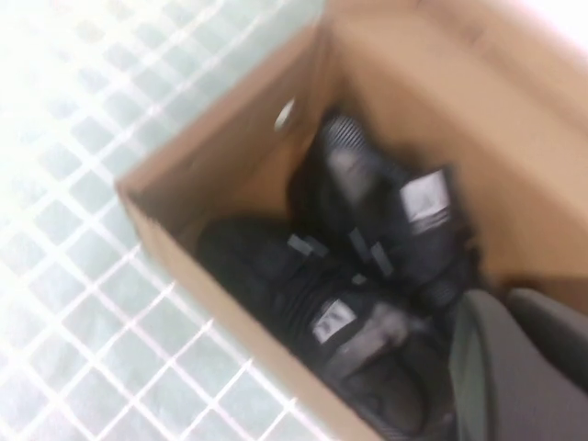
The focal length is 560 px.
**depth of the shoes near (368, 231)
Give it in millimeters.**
444 millimeters

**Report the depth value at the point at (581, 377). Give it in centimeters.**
6.8 centimeters

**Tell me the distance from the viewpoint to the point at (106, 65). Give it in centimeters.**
60.4 centimeters

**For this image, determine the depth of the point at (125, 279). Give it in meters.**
0.508 meters

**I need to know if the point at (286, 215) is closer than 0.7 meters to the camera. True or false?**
True

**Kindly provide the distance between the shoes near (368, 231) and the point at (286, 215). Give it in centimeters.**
10.9 centimeters

